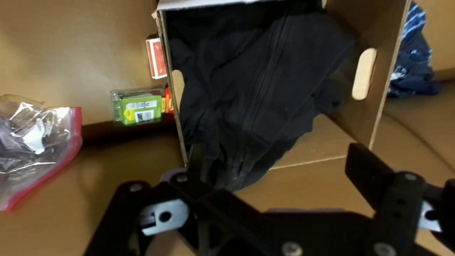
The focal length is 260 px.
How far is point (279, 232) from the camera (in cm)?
7.5
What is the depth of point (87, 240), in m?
0.425
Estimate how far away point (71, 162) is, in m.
0.593
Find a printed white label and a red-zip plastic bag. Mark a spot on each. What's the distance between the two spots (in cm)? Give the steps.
Printed white label: pixel (143, 116), depth: about 65.2 cm
Red-zip plastic bag: pixel (40, 130), depth: about 53.6 cm
Difference in the image plane: about 17.6 cm
Depth difference = 65.2 - 53.6 = 11.6 cm
Straight-line distance = sqrt(difference in the image plane^2 + depth difference^2) = sqrt(17.6^2 + 11.6^2) = 21.1 cm
